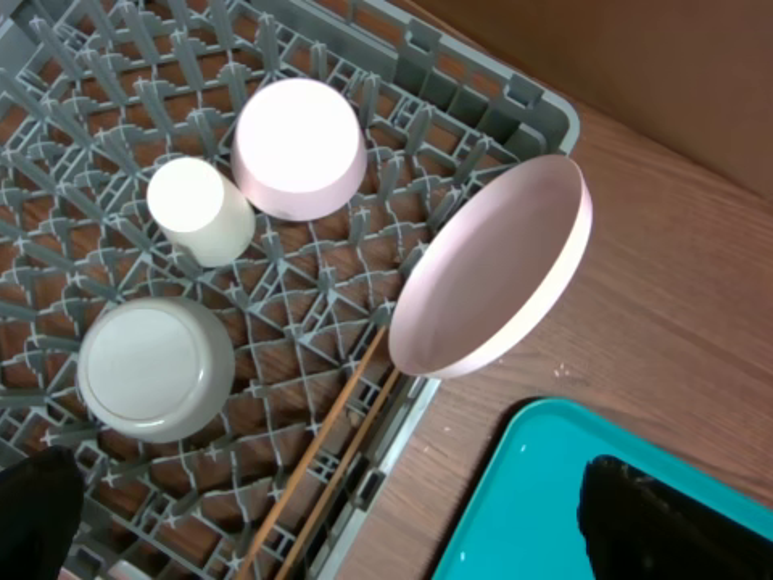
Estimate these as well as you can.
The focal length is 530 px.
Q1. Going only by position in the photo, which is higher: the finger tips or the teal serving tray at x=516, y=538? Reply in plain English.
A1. The finger tips are higher in the photo.

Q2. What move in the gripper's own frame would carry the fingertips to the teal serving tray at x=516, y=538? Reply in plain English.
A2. The end effector reaches the teal serving tray at x=516, y=538 with its fingertips after moving 15.9 cm to the right, 32.1 cm down and 24.2 cm forward.

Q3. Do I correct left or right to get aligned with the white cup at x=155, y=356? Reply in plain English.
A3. From the hand's current position, the white cup at x=155, y=356 is to the left.

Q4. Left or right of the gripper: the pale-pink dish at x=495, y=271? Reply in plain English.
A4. The pale-pink dish at x=495, y=271 is positioned to the gripper's right.

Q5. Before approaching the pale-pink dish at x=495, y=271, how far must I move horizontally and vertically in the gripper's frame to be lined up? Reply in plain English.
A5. The alignment correction needed for the pale-pink dish at x=495, y=271 in the gripper frame is 12.0 cm to the right and 8.5 cm down.

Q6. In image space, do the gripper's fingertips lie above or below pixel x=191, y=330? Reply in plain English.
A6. In the photo, the gripper's fingertips are below pixel x=191, y=330.

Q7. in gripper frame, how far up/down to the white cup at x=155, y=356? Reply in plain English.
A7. For the arm to point straight at the white cup at x=155, y=356, its up/down shift in gripper coordinates is 13.6 cm down.

